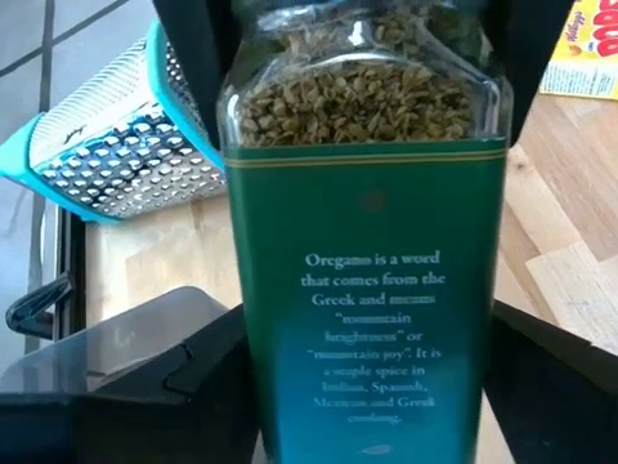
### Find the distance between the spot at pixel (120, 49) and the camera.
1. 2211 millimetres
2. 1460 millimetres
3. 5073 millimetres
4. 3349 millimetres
1.

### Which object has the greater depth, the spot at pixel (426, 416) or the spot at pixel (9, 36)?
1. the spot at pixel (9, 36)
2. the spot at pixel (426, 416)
1.

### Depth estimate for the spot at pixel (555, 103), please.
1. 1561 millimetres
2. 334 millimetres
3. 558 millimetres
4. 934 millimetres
2.

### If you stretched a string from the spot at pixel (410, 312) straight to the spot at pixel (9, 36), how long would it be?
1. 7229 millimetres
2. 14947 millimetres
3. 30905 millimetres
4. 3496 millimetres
4.

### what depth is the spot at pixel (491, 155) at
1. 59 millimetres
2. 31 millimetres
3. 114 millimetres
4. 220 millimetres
1.

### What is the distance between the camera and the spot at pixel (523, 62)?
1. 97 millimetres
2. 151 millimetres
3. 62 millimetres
3.

